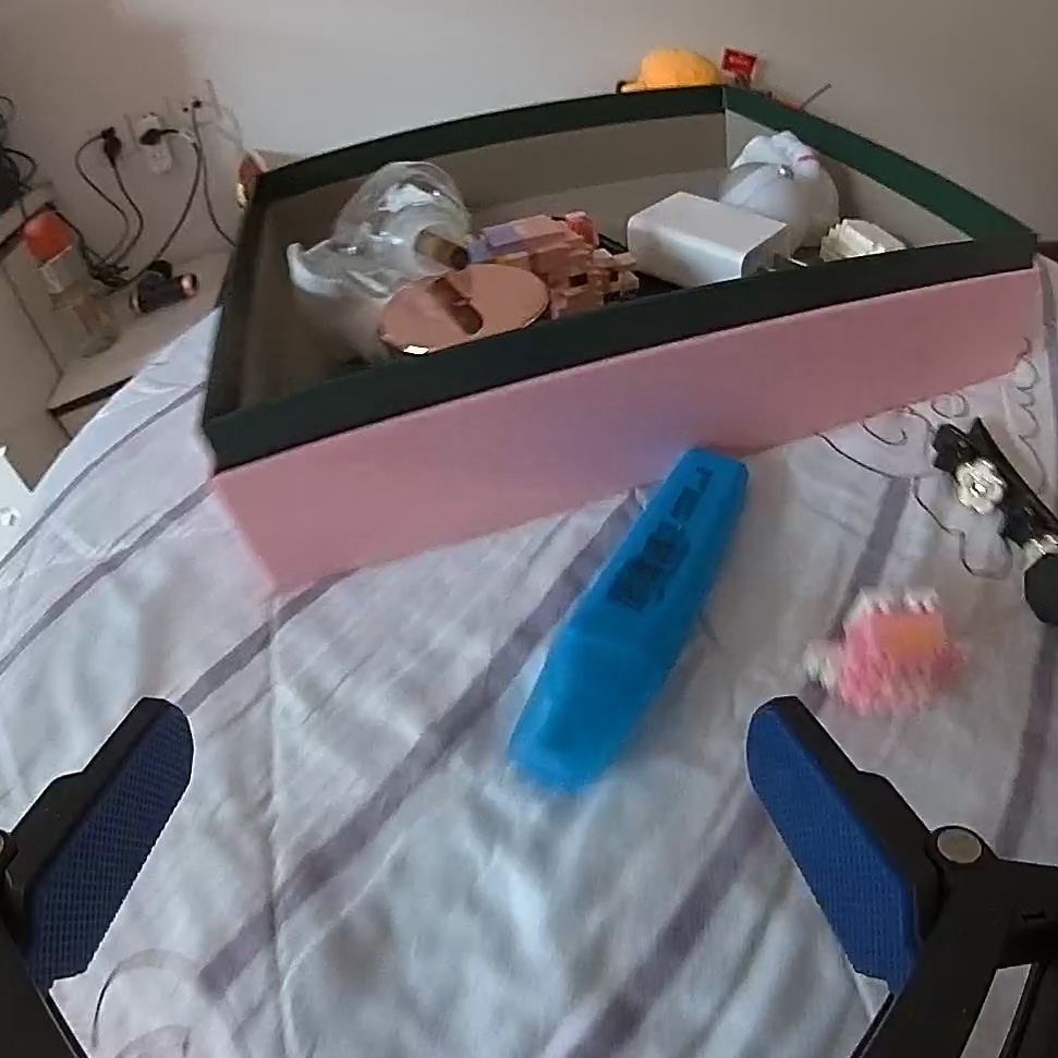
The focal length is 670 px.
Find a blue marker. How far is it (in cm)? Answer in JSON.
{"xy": [616, 649], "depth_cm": 13.4}
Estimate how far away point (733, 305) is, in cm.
15.4
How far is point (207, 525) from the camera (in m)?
0.207
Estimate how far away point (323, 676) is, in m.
0.160
